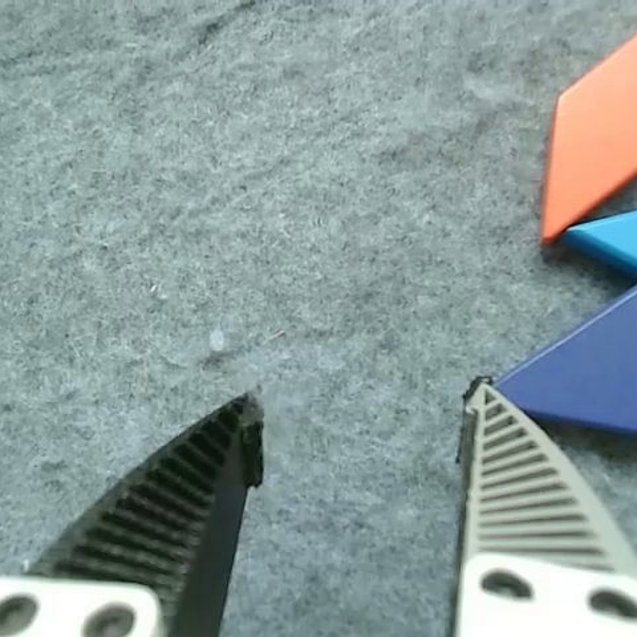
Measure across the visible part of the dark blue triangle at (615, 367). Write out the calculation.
True size ≈ 3.0 cm
Opposite edges: (606, 428), (628, 290)
Size in pixels = √((628 - 606)² + (428 - 290)²) = 140 px
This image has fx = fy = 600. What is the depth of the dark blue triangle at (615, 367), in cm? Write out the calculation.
Depth = focal length · true size / size in pixels = 600 · 3.0 / 140 = 12.9 cm
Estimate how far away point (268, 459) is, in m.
0.153
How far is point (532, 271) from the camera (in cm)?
14.4
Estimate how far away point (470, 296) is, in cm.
14.7
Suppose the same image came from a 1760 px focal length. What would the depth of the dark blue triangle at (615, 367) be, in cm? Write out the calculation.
Depth = focal length · true size / size in pixels = 1760 · 3.0 / 140 = 37.7 cm
